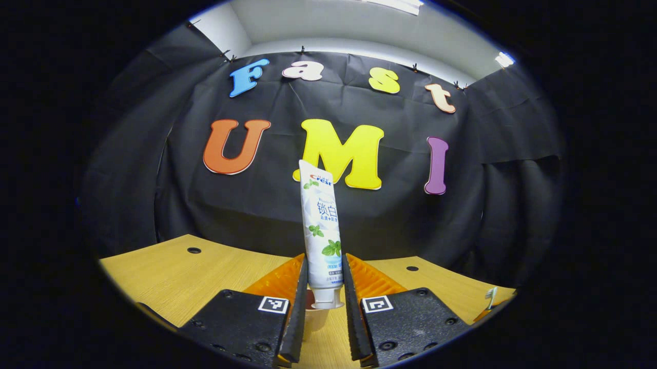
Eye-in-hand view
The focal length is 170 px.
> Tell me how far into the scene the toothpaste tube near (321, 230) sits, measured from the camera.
135 millimetres
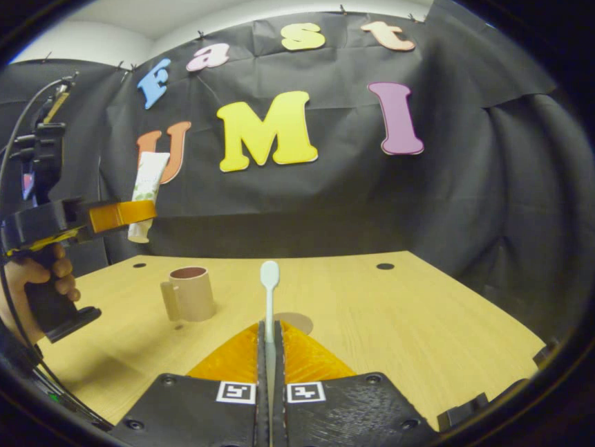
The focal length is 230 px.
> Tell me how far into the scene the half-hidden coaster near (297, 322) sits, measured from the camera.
360 millimetres
